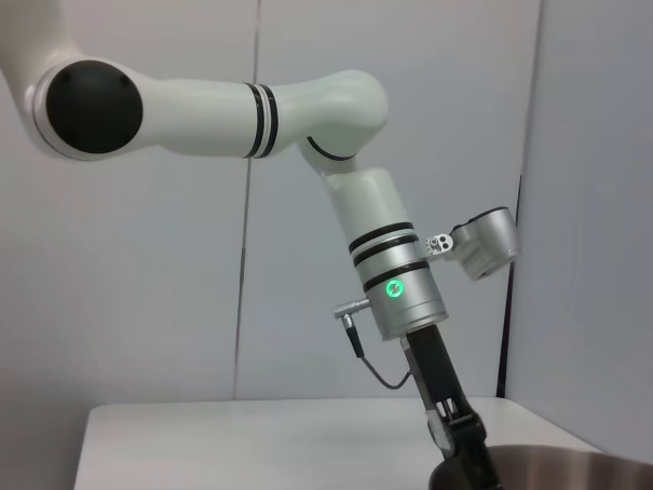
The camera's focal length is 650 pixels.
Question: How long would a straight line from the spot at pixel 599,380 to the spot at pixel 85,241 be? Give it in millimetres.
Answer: 652

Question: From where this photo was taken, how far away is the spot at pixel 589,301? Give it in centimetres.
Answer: 83.2

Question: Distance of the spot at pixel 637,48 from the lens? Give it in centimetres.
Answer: 77.1

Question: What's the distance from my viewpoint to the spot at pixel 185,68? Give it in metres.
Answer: 0.814

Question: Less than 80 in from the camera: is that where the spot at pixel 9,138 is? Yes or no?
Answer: yes

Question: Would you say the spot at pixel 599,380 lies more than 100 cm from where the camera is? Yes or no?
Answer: no

